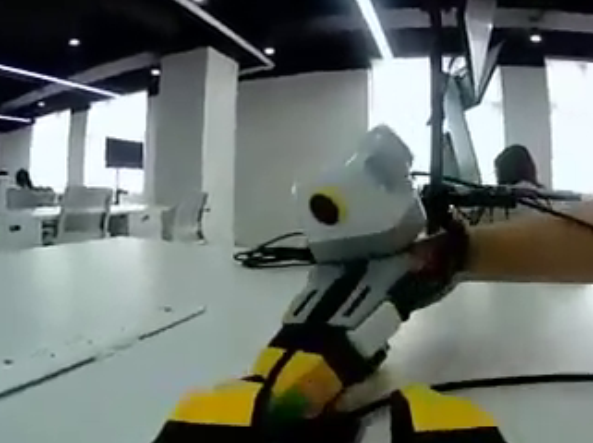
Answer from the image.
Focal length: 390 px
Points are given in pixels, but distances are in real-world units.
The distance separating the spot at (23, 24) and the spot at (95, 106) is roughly two hundred sixty-three centimetres.
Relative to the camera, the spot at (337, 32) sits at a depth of four hundred four centimetres.
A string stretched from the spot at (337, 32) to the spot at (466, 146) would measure three hundred eighty-three centimetres.
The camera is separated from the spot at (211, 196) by four hundred twenty-six centimetres.
